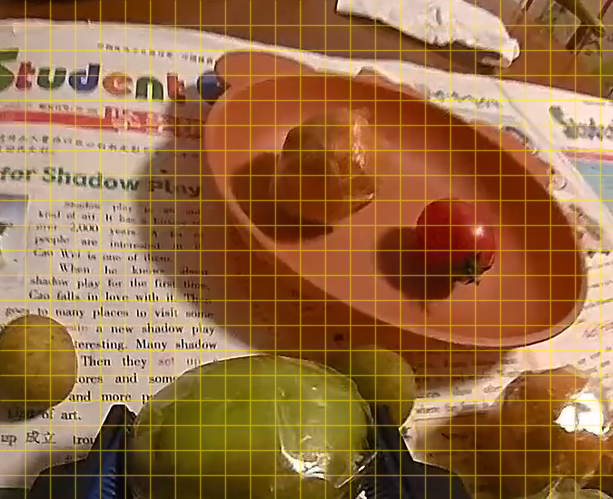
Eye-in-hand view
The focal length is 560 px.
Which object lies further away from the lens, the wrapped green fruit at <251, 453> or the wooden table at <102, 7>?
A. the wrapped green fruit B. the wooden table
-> B
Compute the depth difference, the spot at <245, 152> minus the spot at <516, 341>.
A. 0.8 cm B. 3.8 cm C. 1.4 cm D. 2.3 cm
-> B
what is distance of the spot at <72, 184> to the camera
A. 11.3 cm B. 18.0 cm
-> B
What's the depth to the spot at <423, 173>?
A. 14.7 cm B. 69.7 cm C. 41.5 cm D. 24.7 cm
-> D
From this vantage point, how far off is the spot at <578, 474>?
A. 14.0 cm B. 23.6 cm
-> A
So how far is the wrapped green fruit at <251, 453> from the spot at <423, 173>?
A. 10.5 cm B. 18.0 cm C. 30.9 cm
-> B
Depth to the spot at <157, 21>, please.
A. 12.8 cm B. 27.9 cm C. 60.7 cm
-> B
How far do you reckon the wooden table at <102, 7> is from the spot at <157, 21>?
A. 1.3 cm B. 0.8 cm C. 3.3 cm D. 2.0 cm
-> C
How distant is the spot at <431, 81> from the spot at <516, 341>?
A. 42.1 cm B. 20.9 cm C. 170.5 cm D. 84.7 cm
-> B
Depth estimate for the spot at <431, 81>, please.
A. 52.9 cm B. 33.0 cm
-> B
